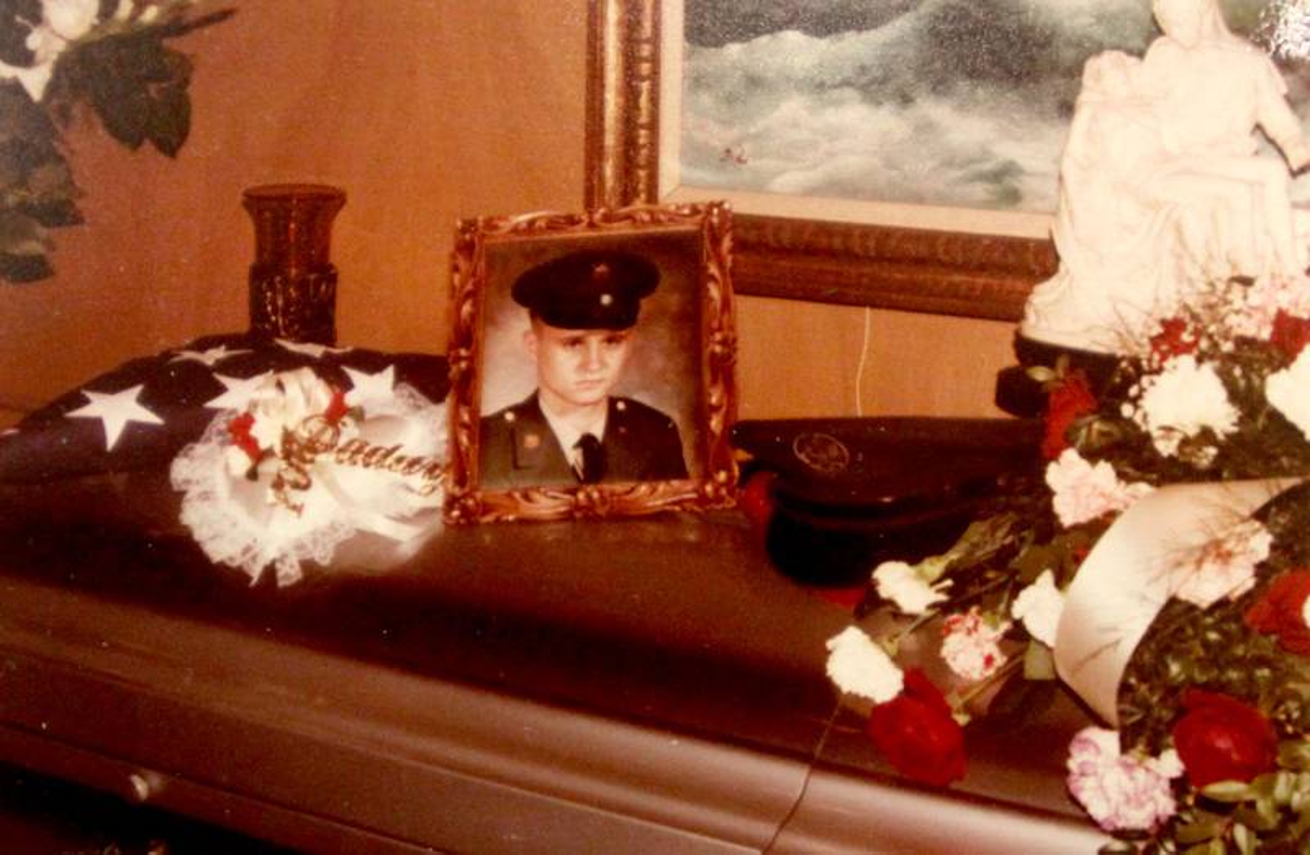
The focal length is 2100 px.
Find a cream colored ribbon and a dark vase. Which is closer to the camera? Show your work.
Cream colored ribbon: at (1140, 580), depth ~ 160.4 cm
Dark vase: at (293, 261), depth ~ 239.7 cm
Compare the depths: 160.4 < 239.7
Closer to the camera: cream colored ribbon
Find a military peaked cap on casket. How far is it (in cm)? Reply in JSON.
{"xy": [880, 485], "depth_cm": 187.1}
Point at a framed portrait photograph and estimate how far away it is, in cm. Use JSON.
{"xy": [593, 362], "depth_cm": 204.1}
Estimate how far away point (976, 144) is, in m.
2.103
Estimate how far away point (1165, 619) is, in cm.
161.6
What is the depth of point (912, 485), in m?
1.865
